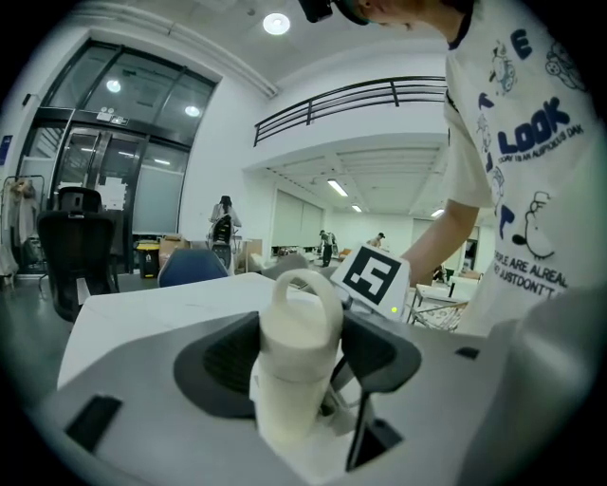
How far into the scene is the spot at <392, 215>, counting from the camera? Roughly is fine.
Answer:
502 centimetres.
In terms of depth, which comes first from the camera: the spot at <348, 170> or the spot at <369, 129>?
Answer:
The spot at <369, 129>.
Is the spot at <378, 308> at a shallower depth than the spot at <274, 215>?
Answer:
Yes.
